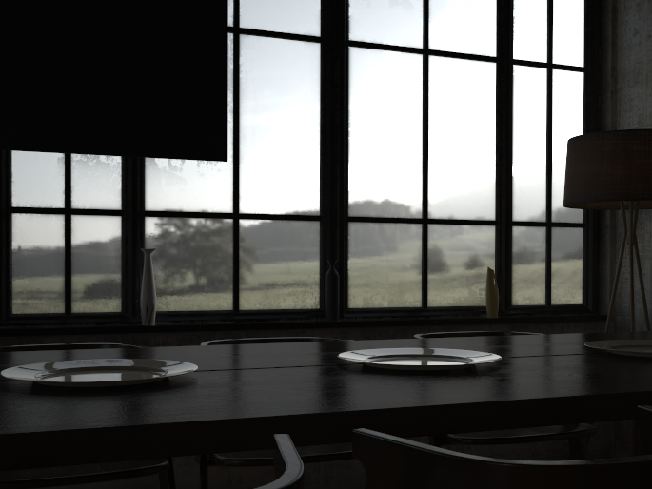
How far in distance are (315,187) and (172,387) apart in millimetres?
2863

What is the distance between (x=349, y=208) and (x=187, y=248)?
99 centimetres

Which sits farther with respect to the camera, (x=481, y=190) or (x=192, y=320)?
(x=481, y=190)

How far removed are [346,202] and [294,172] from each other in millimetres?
359

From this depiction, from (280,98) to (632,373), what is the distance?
2.93 m

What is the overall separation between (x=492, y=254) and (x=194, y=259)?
1907 mm

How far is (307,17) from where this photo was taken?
16.2ft

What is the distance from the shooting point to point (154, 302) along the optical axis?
445cm

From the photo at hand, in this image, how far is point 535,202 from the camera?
546 cm

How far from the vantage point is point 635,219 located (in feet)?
15.9

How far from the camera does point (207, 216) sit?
4.68 metres

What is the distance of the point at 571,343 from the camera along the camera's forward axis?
11.2 feet

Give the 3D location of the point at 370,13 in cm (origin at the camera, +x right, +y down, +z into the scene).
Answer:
(27, -137, 507)

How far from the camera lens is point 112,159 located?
4520 mm

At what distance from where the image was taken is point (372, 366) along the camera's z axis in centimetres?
262

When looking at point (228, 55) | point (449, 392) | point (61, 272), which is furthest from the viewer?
point (228, 55)

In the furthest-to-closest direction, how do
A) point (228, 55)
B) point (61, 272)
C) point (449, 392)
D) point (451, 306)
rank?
point (451, 306), point (228, 55), point (61, 272), point (449, 392)

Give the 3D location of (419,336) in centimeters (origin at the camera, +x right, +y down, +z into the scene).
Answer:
(44, 43, 395)

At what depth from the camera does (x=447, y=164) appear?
5238 mm

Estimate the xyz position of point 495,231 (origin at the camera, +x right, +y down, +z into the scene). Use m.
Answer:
(1.08, -0.08, 5.35)

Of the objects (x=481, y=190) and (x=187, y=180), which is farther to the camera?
(x=481, y=190)

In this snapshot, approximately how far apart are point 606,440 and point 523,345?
259 centimetres
